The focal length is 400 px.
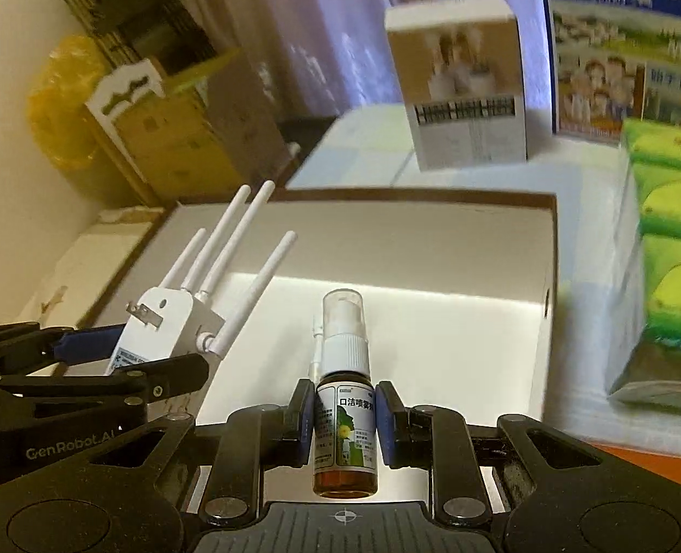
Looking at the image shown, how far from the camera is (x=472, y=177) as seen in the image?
1.466 feet

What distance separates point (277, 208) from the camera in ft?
1.106

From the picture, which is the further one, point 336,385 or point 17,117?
point 17,117

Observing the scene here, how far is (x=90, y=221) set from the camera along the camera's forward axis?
1.438m

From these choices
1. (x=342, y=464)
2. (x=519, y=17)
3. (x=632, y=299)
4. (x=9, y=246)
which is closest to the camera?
(x=342, y=464)

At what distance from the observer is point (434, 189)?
0.266 metres

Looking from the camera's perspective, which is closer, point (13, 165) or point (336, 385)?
point (336, 385)

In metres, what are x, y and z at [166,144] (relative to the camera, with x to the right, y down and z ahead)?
(-0.509, -0.390, 1.076)

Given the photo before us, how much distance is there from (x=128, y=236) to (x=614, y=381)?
4.401ft

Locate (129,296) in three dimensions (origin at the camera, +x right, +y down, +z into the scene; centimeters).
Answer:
(-19.4, 1.7, 33.9)

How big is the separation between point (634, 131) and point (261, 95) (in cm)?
109.4

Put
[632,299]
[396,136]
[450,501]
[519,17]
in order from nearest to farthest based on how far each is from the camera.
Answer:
[450,501], [632,299], [396,136], [519,17]

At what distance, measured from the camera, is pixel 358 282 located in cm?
38.3

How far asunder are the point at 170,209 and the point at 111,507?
369 mm

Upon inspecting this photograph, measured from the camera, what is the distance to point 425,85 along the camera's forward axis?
1.272ft

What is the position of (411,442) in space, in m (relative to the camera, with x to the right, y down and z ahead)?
(0.017, 0.039, 0.090)

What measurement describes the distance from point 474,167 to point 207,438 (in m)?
0.450

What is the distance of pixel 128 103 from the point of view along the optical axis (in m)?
1.171

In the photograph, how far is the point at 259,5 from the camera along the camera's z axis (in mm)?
1341

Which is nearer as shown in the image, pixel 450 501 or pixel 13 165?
pixel 450 501

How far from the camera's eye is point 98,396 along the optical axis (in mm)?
126

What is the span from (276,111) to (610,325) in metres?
1.758

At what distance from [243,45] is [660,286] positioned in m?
1.779
